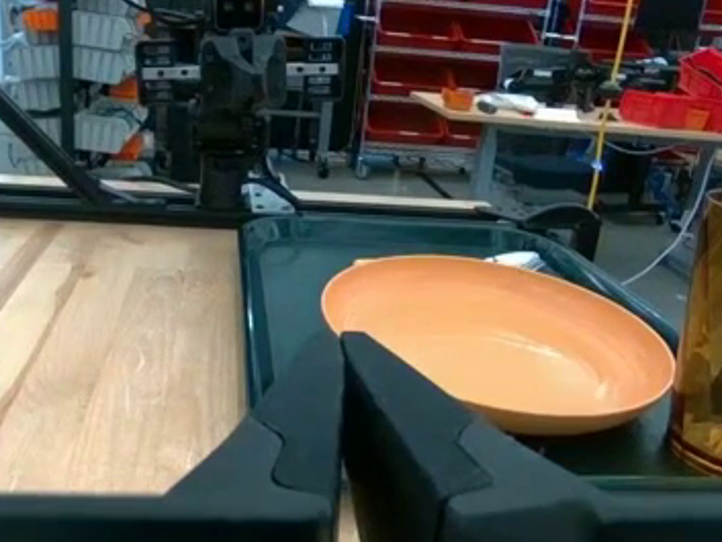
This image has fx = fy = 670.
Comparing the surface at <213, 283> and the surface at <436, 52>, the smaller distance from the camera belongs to the surface at <213, 283>.
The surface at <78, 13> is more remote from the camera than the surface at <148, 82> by 1910mm.
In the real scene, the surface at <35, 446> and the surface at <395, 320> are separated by 286mm, point to point.
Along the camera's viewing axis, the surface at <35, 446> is 341mm out.
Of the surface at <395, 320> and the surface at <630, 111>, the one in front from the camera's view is the surface at <395, 320>.
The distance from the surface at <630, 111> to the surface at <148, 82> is 2463mm.
